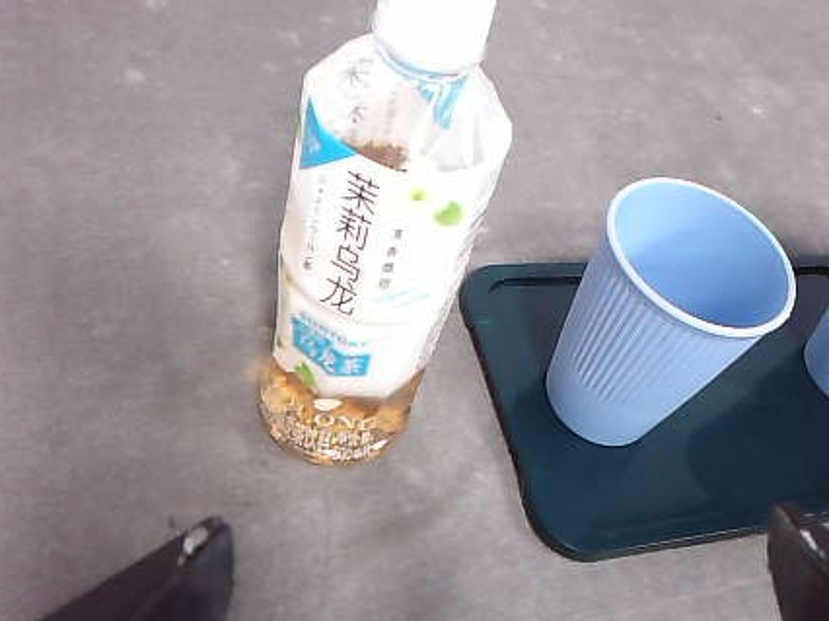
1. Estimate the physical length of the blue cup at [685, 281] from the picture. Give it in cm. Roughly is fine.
~12 centimetres
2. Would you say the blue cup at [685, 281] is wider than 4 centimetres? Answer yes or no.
yes
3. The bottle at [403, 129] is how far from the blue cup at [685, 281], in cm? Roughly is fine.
~20 centimetres
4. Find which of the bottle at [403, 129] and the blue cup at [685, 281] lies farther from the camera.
the blue cup
